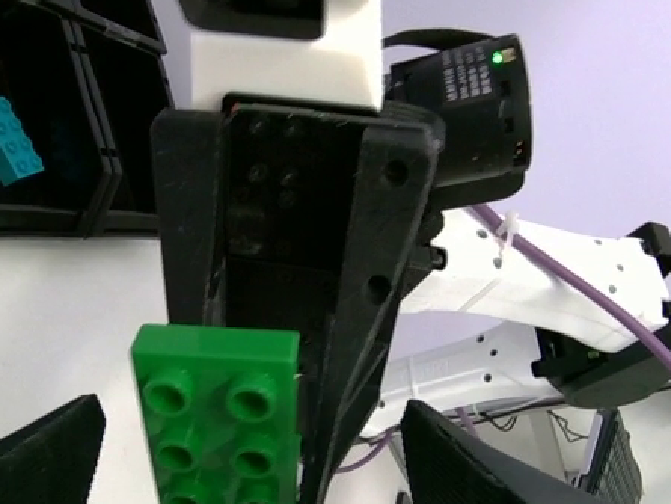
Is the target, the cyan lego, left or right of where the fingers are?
It's left for the cyan lego.

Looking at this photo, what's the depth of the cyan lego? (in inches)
18.3in or so.

